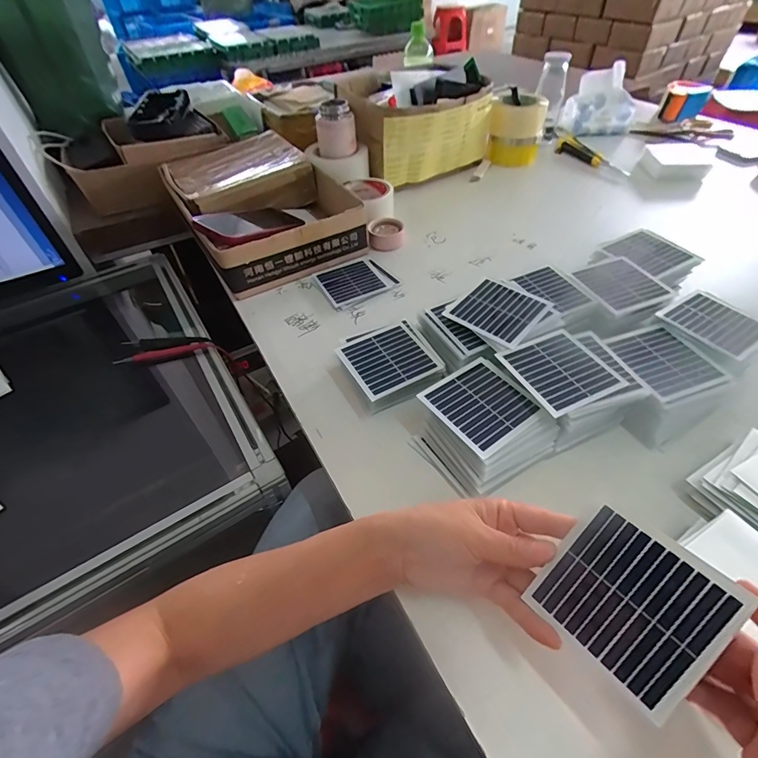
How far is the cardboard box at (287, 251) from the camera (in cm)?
67.8
